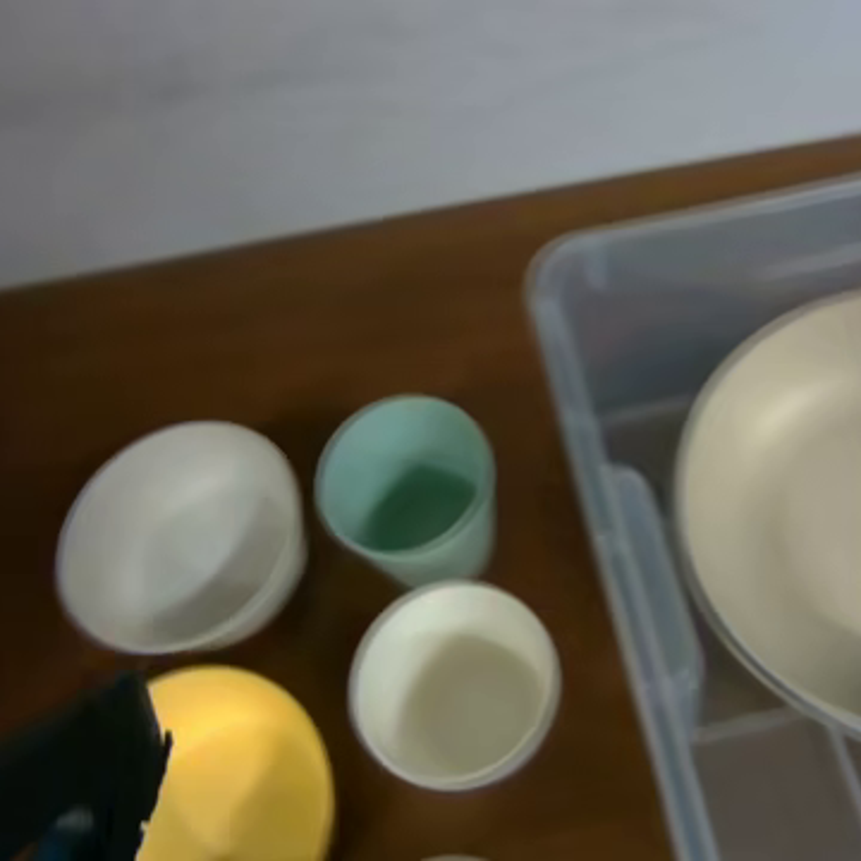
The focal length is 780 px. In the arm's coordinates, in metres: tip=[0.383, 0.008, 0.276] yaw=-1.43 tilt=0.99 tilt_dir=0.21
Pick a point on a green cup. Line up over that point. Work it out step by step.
Green cup: pixel (405, 465)
Going straight down, the gripper lands at: (595, 839)
Gap right in the image ≈ -0.086 m
Gap up in the image ≈ 0.158 m
Image right, in the arm's axes = (cos(yaw), sin(yaw)) = (cos(-1.43), sin(-1.43)) = (0.140, -0.990)
Image up, in the arm's axes = (-sin(yaw), cos(yaw)) = (0.990, 0.140)
Move = gap right × image right + gap up × image up = -0.086 × (0.140, -0.990) + 0.158 × (0.990, 0.140) = (0.144, 0.107) m
Goal = tip + move = (0.383, 0.008) + (0.144, 0.107) = (0.527, 0.115) m
Length of the move = √(0.144² + 0.107²) = 0.179 m
Lined up before moving (within 0.02 m)? 0.179 ≥ 0.02, so no
